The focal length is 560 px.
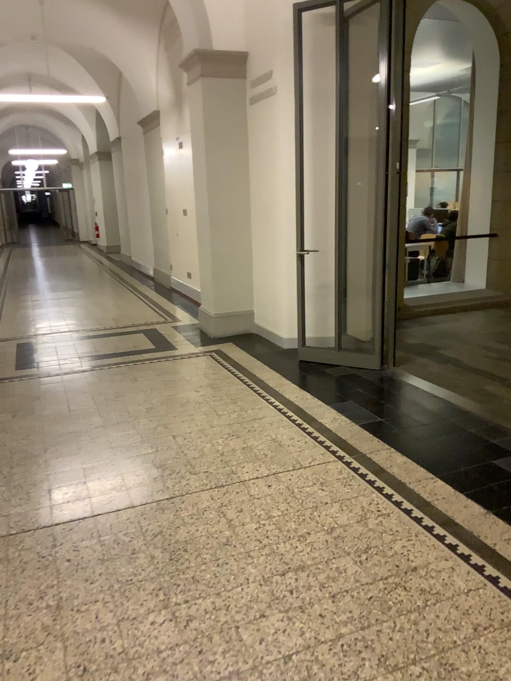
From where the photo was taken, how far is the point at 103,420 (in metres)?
4.06

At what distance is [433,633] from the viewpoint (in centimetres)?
201

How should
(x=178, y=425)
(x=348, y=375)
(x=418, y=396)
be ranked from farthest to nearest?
(x=348, y=375) > (x=418, y=396) > (x=178, y=425)

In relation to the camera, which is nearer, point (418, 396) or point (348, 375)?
point (418, 396)

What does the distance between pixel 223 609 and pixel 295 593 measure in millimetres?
293

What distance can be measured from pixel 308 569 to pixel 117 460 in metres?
1.51

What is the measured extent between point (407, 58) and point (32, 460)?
13.5 feet

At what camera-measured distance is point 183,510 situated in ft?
9.38

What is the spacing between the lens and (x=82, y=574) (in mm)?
2387

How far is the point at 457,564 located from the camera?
7.77ft

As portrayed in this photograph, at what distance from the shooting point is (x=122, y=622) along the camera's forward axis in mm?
2109

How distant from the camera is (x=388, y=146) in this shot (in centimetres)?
464

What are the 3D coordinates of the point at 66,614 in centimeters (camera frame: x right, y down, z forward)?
(-72, 108, 216)

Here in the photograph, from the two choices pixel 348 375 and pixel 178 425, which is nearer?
pixel 178 425

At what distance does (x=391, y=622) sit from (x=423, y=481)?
1.10 metres

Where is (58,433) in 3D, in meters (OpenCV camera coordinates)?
(-1.34, 0.69, 3.85)

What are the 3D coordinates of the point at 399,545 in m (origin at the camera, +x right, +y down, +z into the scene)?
(0.65, 0.95, 2.51)

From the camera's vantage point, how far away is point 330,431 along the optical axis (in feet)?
12.4

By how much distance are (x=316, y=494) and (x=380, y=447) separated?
0.71 m

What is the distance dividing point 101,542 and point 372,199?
3550 millimetres

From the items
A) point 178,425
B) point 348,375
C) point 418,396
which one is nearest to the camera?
point 178,425

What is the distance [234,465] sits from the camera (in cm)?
334
